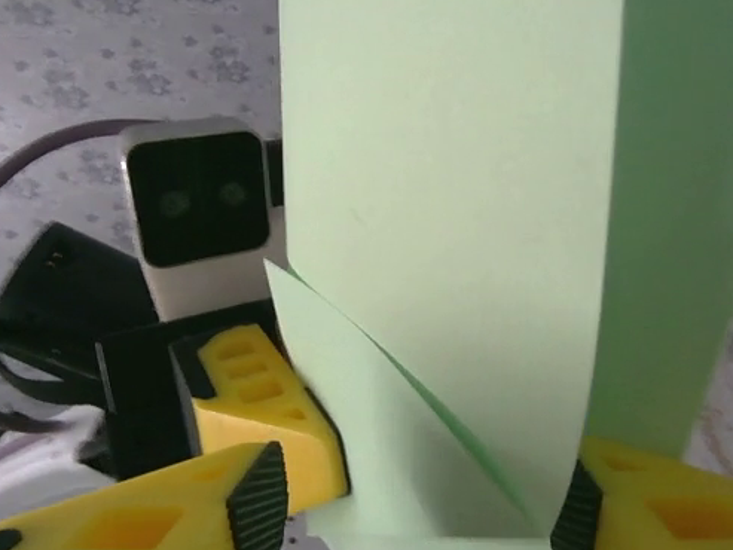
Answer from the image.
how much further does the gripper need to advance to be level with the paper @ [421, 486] About 0.4 in.
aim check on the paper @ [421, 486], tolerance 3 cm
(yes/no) Yes.
